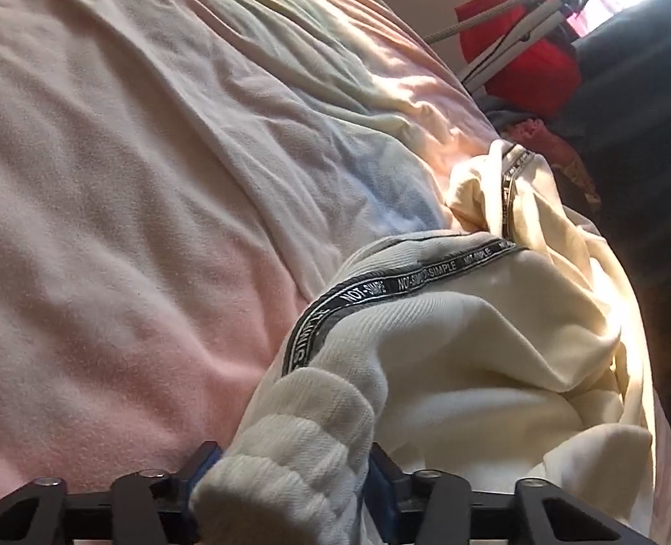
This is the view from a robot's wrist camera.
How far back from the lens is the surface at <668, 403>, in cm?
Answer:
about 112.2 cm
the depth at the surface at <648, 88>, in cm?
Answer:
about 128.4 cm
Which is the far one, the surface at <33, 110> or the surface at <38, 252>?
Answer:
the surface at <33, 110>
